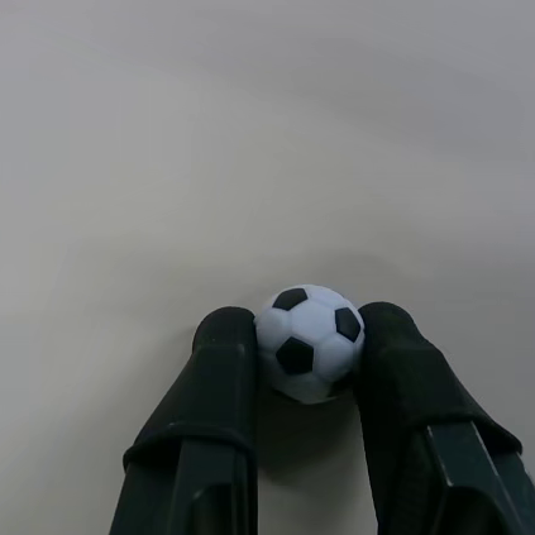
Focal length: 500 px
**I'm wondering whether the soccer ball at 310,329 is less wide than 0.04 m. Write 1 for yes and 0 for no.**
1

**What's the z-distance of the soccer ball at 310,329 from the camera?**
Its depth is about 0.083 m.

